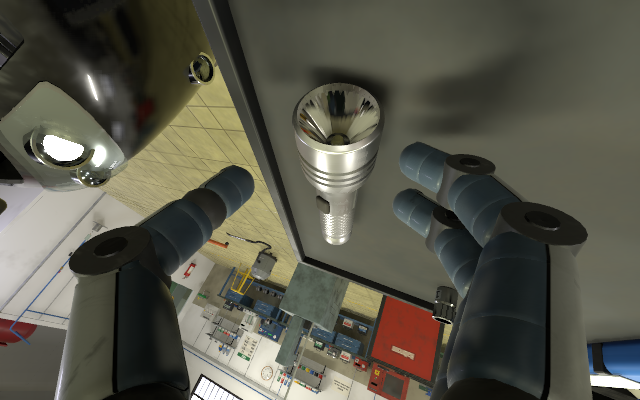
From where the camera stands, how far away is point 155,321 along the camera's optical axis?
0.06m

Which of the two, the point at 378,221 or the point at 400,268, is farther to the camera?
the point at 400,268

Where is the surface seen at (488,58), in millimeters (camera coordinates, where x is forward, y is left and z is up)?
(106, -66, 55)

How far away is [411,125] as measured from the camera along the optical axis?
0.484 feet

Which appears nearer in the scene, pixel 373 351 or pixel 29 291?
pixel 373 351

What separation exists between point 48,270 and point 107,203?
1548mm

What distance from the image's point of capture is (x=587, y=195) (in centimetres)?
14.2

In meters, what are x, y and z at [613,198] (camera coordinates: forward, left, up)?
(0.138, -0.149, 0.001)

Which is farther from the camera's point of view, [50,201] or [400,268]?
[50,201]

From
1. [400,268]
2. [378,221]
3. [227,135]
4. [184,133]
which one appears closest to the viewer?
[378,221]

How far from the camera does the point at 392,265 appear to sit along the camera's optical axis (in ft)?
1.10

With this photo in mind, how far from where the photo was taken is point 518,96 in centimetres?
11.4

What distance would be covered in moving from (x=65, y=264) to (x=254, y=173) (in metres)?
5.51

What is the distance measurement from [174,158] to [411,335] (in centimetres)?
319.3

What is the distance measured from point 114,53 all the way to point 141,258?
0.67 m

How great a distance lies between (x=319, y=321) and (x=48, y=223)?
213.22 inches

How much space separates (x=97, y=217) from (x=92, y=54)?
22.140 ft

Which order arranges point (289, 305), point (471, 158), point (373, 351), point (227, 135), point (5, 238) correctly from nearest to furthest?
1. point (471, 158)
2. point (227, 135)
3. point (373, 351)
4. point (289, 305)
5. point (5, 238)

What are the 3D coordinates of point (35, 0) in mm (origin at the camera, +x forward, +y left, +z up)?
(432, 451, 316)

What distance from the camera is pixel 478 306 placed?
52 millimetres

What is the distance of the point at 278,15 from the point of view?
12.4 centimetres

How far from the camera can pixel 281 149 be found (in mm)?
214

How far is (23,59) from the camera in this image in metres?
0.47
